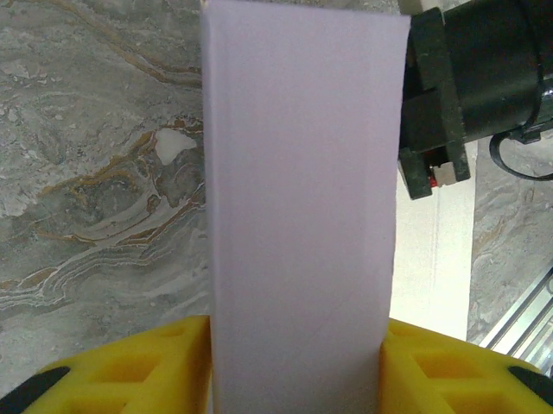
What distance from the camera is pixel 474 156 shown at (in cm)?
28.4

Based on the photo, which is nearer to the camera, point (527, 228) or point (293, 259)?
point (293, 259)

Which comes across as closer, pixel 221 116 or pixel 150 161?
pixel 221 116

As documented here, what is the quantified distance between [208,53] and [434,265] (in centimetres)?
26.7

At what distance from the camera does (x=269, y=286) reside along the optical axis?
0.212ft

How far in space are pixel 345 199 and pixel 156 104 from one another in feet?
0.491

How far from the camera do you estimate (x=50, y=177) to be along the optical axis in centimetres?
16.4

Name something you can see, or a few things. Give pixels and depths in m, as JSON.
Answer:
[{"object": "upright lavender panel", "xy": [302, 198], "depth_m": 0.063}]

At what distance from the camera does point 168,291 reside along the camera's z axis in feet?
0.631

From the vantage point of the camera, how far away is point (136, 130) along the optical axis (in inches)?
7.00

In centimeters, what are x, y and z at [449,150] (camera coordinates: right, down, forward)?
(6.3, -2.1, 12.5)

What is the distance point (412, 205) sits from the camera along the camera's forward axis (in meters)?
0.258

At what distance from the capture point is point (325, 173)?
0.064m

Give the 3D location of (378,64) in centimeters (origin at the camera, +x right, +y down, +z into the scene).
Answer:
(1.8, -2.7, 6.3)

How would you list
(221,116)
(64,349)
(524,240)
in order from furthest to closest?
(524,240) → (64,349) → (221,116)

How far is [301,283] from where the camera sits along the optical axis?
0.066 metres

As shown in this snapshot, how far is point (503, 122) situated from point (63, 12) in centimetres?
20.5

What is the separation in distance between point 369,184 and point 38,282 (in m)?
0.175
